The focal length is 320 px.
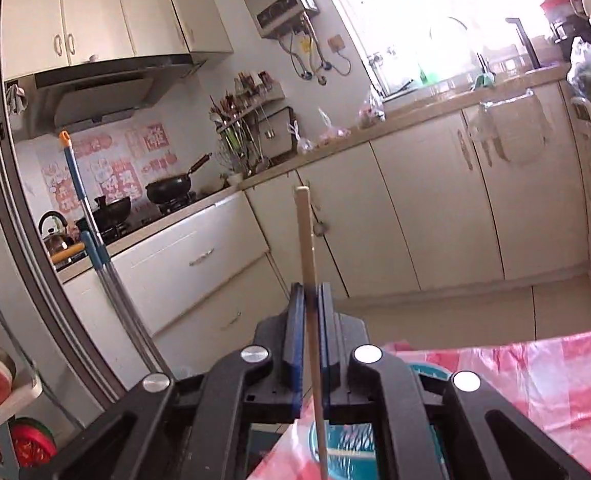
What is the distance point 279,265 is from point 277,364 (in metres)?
1.59

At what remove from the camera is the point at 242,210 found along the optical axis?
1.54 metres

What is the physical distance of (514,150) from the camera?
2.396 ft

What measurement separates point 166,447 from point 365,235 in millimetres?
1290

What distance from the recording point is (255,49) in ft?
5.73

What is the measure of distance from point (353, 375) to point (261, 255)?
1542 millimetres

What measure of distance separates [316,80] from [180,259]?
1.24 m

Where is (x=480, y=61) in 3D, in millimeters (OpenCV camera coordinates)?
(825, -789, 1064)

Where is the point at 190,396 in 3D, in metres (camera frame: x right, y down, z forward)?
(-0.028, 0.042, 0.074)

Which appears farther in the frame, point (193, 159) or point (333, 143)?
point (193, 159)

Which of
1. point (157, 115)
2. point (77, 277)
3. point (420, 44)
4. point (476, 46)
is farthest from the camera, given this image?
point (157, 115)

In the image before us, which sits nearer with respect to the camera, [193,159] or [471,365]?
[471,365]

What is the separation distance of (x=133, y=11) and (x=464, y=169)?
1896 mm

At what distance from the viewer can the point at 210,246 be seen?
1.36 m

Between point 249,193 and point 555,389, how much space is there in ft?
4.85

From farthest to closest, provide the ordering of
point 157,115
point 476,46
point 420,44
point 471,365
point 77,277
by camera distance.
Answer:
1. point 157,115
2. point 420,44
3. point 476,46
4. point 77,277
5. point 471,365

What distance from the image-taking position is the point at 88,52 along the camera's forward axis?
109.1 centimetres

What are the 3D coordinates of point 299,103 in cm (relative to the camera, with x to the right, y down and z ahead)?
(2.1, -81.8, 177.2)

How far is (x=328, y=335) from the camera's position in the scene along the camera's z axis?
0.09 m

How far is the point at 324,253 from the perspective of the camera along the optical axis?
1.47 m

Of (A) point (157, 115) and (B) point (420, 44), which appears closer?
(B) point (420, 44)

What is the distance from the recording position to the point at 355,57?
4.829 ft

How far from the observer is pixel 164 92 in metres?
1.69
